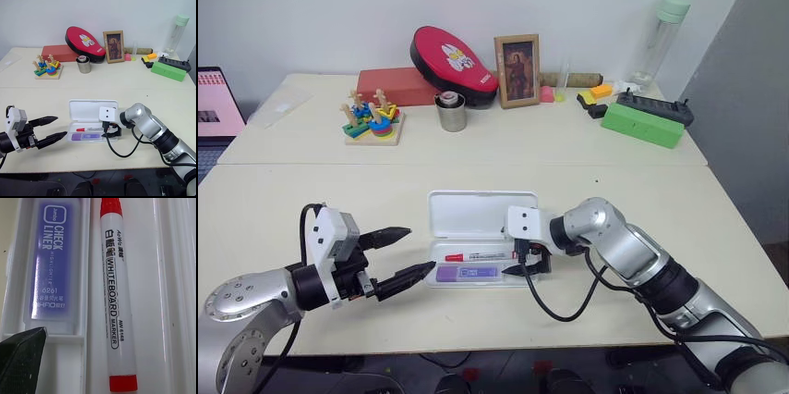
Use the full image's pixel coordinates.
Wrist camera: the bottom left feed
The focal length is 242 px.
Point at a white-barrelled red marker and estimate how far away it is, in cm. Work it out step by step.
Pixel: (116, 281)
Edges: (103, 283), (127, 282)
Size in pixels = sqrt((127 - 103)**2 + (283 - 282)**2) = 24 px
Actual size ~ 1.3 cm
Distance = focal length * actual size / size in pixels = 242 * 1.3 / 24 = 13.1 cm
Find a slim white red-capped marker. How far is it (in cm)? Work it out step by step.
Pixel: (116, 306)
Edges: (103, 283), (127, 282)
Size in pixels = sqrt((127 - 103)**2 + (283 - 282)**2) = 24 px
Actual size ~ 1.3 cm
Distance = focal length * actual size / size in pixels = 242 * 1.3 / 24 = 13.1 cm
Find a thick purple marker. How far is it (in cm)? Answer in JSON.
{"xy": [54, 262], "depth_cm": 12.2}
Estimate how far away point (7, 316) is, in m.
0.125
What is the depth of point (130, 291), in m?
0.136
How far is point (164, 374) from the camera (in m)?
0.125
